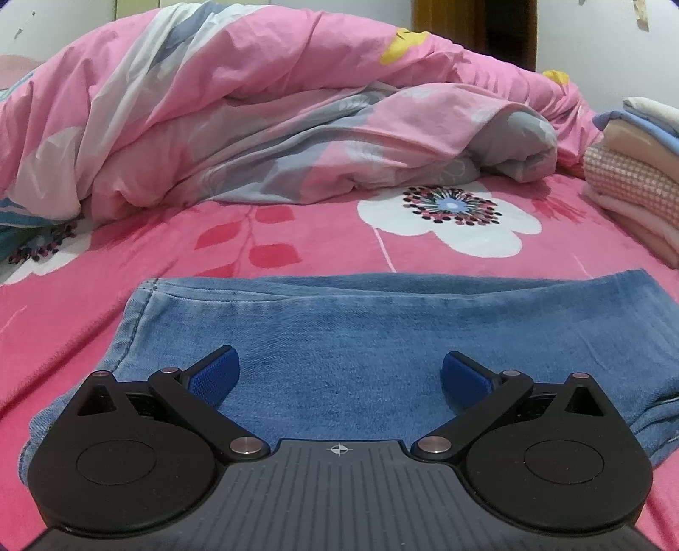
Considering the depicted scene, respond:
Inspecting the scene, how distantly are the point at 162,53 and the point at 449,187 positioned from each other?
0.43 meters

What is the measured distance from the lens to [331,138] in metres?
0.37

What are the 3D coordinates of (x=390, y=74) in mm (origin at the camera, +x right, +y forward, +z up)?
(72, 392, 296)

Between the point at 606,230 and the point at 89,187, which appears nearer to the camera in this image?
the point at 89,187

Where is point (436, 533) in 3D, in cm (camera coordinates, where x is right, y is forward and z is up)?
(1.5, 3.6, -4.0)

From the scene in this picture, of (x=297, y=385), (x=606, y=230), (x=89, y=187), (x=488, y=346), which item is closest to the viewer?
(x=297, y=385)

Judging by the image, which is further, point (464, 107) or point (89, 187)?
point (464, 107)

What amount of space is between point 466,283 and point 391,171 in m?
0.23

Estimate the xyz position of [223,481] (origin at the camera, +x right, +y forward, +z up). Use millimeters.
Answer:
(-22, 47, -38)

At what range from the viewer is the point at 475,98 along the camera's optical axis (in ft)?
1.25

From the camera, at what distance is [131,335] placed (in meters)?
0.13

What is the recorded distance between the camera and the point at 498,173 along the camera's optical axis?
48.8 centimetres

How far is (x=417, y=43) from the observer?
40.2cm

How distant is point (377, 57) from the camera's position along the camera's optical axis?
1.200ft

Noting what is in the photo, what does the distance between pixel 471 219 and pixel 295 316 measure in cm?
27.3

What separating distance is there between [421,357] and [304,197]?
0.912ft

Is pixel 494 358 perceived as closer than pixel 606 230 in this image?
Yes

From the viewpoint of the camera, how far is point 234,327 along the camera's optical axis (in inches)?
6.24

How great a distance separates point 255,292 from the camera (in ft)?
0.59

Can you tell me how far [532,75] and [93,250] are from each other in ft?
2.82

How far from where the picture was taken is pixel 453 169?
435mm

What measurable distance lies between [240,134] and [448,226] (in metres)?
0.27

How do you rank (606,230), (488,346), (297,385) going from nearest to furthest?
(297,385) → (488,346) → (606,230)
